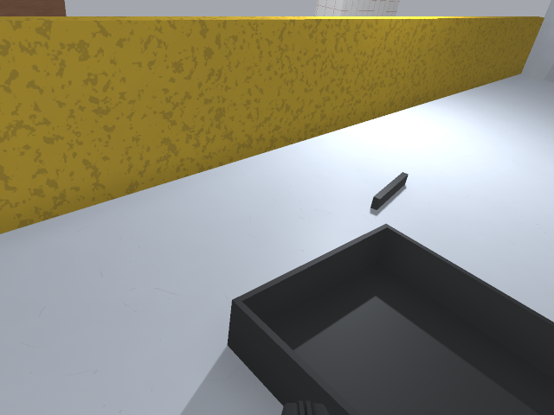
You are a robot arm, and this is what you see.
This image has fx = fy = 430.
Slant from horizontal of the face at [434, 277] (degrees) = 90
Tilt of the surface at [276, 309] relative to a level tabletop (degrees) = 90
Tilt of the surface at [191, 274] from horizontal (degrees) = 0
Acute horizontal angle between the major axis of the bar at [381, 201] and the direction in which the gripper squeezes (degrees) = 55
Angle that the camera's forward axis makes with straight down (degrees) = 59
